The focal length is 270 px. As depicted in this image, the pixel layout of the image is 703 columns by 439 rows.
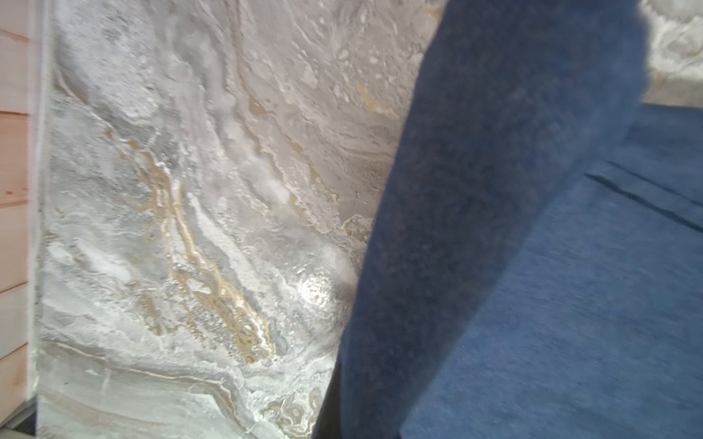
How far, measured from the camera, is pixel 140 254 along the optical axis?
0.179 meters

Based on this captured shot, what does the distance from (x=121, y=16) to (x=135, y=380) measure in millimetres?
224

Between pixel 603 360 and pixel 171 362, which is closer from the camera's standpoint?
pixel 603 360

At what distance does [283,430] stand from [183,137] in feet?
0.674

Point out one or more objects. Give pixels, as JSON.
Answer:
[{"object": "trousers", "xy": [458, 242]}]

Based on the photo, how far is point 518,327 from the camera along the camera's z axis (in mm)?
152

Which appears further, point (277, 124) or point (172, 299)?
point (172, 299)

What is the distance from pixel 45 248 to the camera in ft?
0.600

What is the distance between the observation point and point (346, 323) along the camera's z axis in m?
0.182

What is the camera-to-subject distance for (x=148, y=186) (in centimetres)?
16.8

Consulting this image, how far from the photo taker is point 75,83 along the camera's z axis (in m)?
0.156

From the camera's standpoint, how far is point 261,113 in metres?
0.154

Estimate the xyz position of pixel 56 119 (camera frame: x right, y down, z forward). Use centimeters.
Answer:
(-17.3, -5.5, 16.2)

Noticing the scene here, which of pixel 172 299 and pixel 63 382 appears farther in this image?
pixel 63 382

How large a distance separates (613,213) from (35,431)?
437 mm

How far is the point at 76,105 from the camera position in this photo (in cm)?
15.9

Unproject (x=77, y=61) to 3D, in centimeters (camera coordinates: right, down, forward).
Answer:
(-15.2, -8.3, 15.3)

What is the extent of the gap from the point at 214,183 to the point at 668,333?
265 millimetres
